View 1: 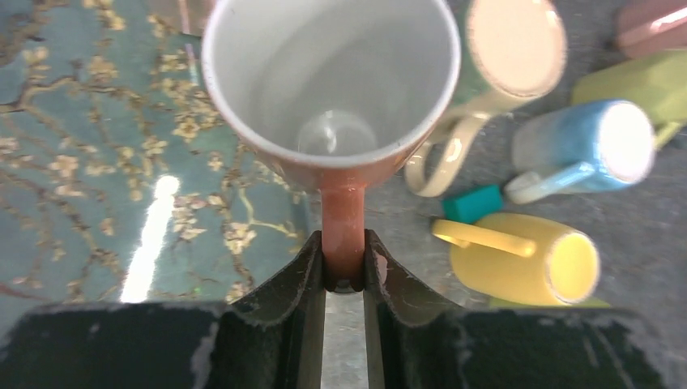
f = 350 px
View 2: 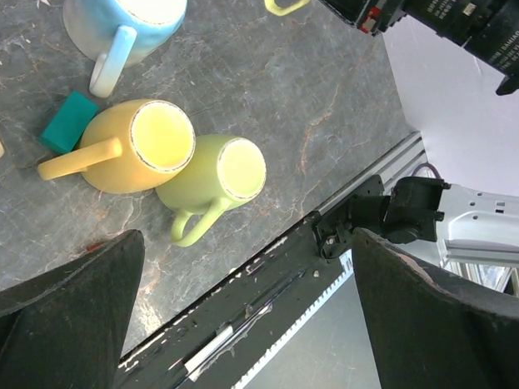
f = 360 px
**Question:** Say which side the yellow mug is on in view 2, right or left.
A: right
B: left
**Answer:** B: left

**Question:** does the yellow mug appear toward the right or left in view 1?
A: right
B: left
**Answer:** A: right

